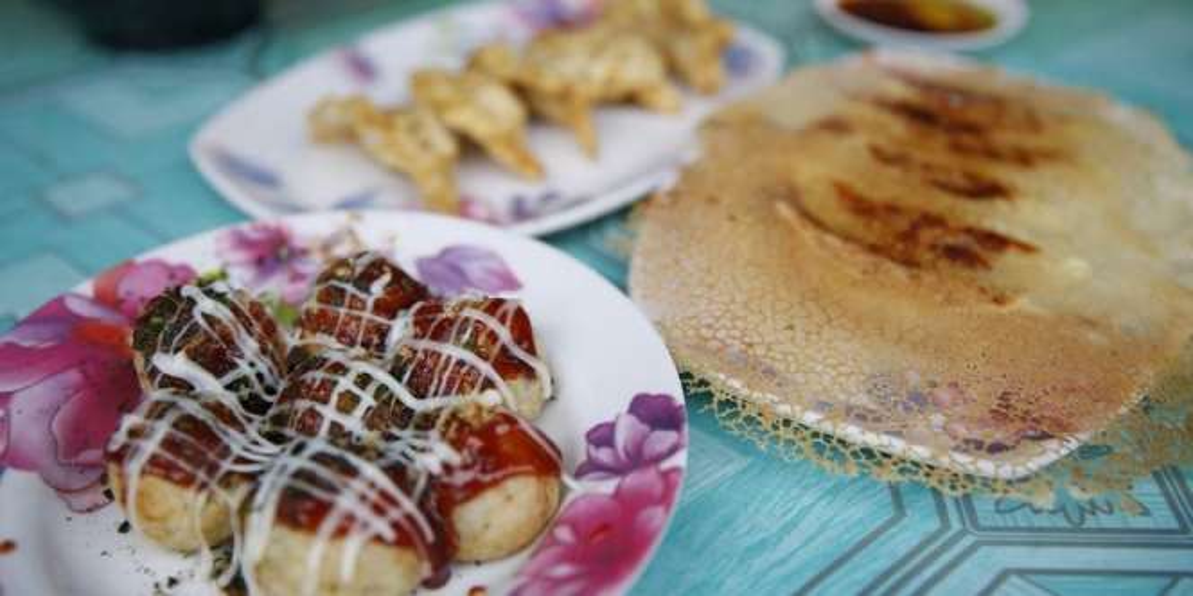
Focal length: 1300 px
Operator: Pixel (266, 262) vs the golden fried snack at (396, 142): is the first one nearer the camera? (yes/no)
Robot: Yes.
Operator: Determine whether the takoyaki ball at (178, 471) is located at a distance greater than 15 centimetres from the camera. (yes/no)
Robot: Yes.
Operator: Tell me how far into the scene pixel (1016, 212) sits, measured from the camera.
Robot: About 47.3 centimetres.
